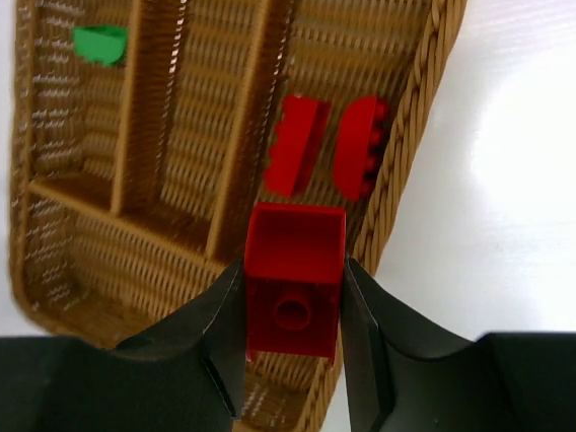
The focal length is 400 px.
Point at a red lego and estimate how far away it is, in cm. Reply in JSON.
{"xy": [295, 252], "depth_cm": 13.1}
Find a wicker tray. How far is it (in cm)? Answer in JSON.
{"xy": [139, 155], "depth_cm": 29.4}
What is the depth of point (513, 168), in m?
0.245
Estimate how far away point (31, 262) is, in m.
0.345
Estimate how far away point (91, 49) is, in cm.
28.8
